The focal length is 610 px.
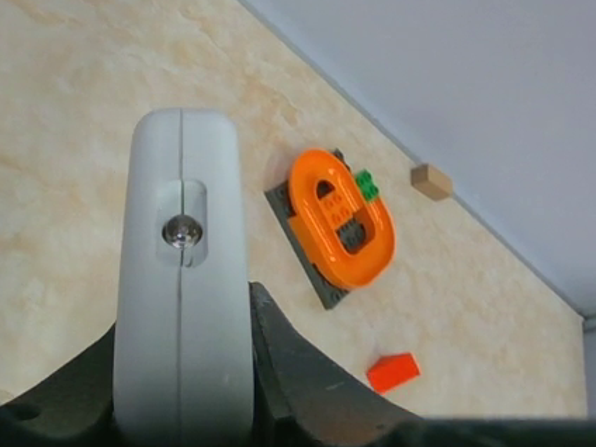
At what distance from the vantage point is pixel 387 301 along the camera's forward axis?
669 millimetres

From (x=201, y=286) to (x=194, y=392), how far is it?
0.045 ft

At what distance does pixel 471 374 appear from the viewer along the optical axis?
74.9 centimetres

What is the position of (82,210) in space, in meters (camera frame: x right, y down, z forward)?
(-0.160, -0.010, 0.433)

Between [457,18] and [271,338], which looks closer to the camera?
[271,338]

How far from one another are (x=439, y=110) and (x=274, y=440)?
0.71 metres

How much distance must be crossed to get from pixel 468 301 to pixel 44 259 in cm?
55.0

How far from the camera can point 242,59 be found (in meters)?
0.61

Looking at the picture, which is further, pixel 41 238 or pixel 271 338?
pixel 41 238

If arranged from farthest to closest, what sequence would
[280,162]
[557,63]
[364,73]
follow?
1. [364,73]
2. [557,63]
3. [280,162]

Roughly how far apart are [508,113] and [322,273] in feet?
1.04

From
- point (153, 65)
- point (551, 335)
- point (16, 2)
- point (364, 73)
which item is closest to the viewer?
point (16, 2)

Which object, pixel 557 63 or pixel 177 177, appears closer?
pixel 177 177

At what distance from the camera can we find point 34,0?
0.45m

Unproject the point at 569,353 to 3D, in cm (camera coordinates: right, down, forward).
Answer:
(39.0, 18.9, 95.2)

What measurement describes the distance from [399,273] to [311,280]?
0.487 feet

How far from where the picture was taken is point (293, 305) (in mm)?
565

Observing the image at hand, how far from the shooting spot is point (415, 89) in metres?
0.73

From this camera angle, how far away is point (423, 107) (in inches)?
29.60

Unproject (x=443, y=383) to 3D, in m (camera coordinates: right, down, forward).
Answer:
(0.157, 0.176, 0.704)

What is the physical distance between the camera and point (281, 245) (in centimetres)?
57.7

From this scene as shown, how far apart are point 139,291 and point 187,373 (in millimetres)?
12

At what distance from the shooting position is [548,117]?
0.73 meters
